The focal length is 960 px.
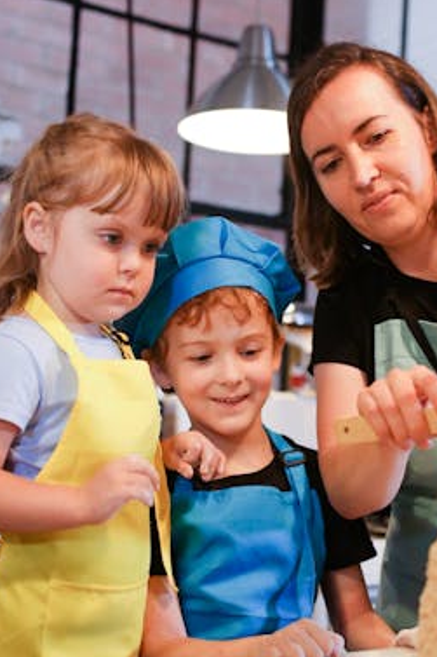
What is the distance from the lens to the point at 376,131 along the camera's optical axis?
126 cm

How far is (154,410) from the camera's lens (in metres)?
1.17

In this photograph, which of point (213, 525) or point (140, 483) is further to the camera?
point (213, 525)

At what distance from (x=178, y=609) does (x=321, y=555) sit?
23 cm

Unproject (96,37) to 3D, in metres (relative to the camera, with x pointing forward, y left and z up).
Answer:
(3.68, 0.46, 1.09)

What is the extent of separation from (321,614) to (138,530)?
3.46ft

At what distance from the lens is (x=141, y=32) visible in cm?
379

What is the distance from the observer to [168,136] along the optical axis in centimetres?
383

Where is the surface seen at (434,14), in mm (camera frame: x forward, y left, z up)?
(4747, -1057, 1528)

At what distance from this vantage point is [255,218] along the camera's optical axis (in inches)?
157

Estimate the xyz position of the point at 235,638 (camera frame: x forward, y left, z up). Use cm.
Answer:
(112, -2, -37)

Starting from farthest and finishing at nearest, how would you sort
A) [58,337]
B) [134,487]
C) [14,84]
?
[14,84], [58,337], [134,487]

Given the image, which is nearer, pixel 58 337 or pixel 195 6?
pixel 58 337

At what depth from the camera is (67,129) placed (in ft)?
4.18

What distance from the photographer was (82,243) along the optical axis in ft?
3.87

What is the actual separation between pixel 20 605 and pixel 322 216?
703 millimetres

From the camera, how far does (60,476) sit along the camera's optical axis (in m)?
1.08

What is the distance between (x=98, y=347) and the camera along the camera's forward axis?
3.97 feet

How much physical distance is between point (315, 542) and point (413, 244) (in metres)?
0.43

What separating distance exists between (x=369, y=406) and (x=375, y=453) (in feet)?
0.82

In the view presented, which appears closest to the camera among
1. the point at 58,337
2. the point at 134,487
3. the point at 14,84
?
the point at 134,487

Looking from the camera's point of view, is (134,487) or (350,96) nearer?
(134,487)

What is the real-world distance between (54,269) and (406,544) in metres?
0.58
